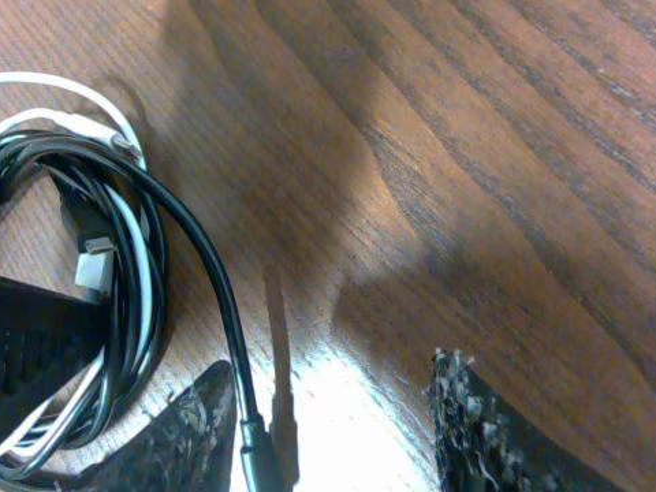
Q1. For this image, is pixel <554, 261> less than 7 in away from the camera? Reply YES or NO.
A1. YES

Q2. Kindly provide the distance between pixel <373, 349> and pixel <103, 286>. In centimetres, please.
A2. 9 cm

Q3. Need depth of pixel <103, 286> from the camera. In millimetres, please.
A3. 139 mm

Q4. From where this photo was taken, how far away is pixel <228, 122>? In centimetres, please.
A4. 14 cm

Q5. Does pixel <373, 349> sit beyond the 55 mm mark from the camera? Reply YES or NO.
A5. YES

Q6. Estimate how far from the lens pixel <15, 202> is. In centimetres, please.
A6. 17 cm

